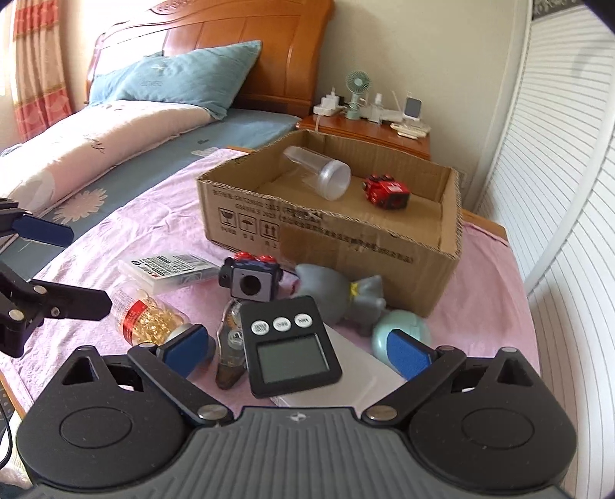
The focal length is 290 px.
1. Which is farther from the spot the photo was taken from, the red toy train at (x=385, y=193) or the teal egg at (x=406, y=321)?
The red toy train.
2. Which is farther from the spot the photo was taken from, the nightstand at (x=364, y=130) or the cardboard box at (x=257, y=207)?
The nightstand.
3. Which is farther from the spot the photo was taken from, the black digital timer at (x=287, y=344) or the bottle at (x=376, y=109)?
The bottle.
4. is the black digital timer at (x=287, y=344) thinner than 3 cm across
No.
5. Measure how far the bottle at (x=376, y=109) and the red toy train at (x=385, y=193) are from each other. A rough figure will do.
Roughly 0.85 m.
